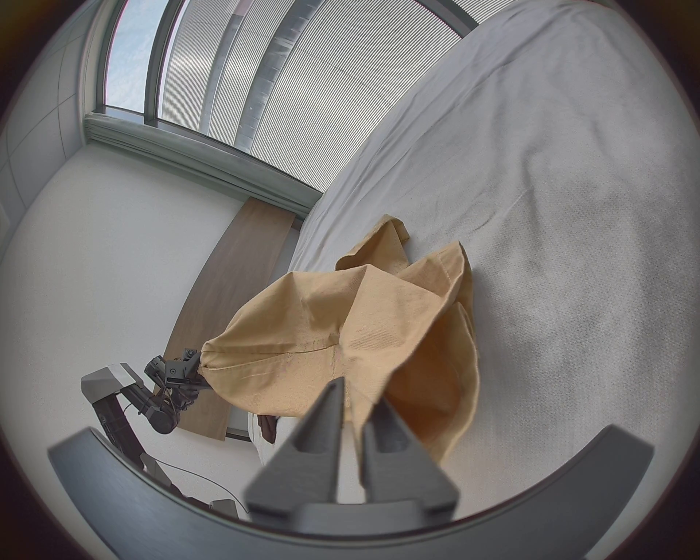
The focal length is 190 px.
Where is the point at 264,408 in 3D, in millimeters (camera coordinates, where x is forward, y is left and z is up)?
(199, 108, -162)

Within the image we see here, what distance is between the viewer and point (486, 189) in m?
0.17

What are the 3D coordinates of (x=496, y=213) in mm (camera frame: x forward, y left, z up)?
(150, -143, 65)

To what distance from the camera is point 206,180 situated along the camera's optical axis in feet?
3.70

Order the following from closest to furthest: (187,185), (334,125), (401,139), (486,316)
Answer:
1. (486,316)
2. (401,139)
3. (334,125)
4. (187,185)

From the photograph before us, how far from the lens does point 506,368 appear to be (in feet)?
0.35

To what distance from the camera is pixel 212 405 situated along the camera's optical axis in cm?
66.6

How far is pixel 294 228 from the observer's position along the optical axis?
1371mm

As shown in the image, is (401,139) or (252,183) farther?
(252,183)

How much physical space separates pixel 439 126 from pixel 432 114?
95 millimetres

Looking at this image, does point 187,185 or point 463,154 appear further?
point 187,185

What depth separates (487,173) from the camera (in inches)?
6.67

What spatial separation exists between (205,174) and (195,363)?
146.8cm

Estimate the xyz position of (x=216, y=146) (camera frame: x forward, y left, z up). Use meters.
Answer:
(0.982, 0.939, 0.948)

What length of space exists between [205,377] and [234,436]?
2.535 ft

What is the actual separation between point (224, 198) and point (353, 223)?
1.33 metres

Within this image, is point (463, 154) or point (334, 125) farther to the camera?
point (334, 125)

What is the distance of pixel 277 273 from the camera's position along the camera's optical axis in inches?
45.11

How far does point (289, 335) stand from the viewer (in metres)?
0.23

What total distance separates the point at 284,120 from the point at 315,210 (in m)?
0.63

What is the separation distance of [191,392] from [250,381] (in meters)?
0.20

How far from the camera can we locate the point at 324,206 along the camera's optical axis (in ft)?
3.18

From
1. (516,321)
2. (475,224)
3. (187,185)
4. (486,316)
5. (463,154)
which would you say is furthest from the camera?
(187,185)
